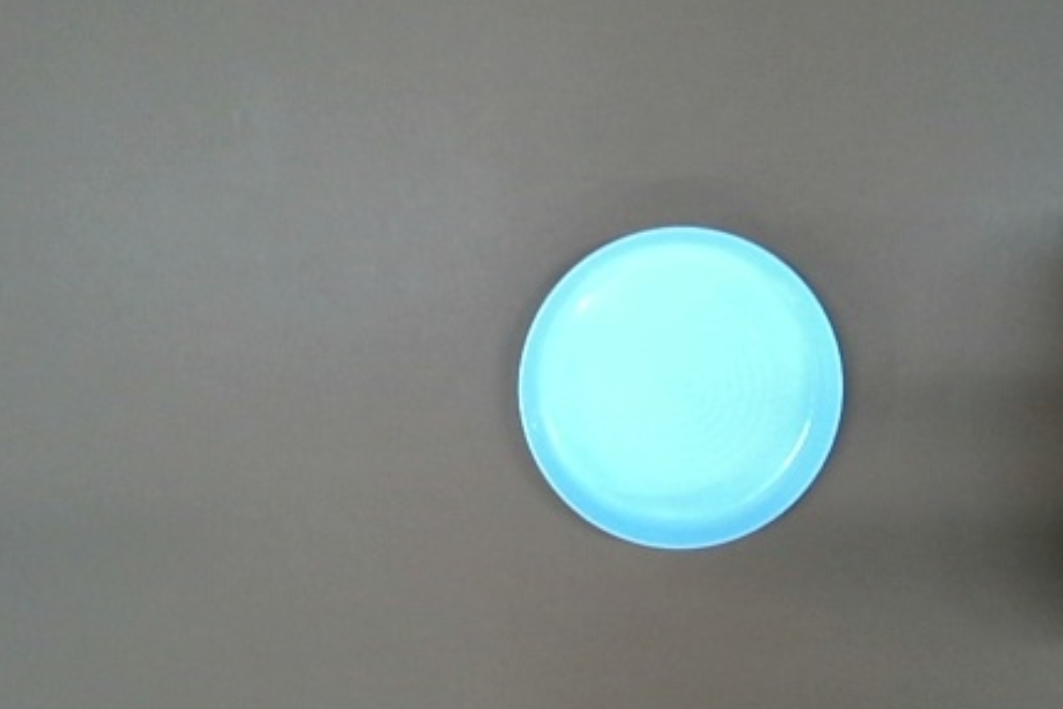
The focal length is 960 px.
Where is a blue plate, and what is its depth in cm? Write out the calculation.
Location: (678, 389)
Edge pixels: (517, 389), (844, 389)
Size in pixels = 844 - 517 = 327 px
True size ~ 18.7 cm
Distance = focal length * true size / size in pixels = 960 * 18.7 / 327 = 54.9 cm
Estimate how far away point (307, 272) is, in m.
0.569
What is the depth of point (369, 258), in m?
0.566
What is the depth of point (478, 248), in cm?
56.2
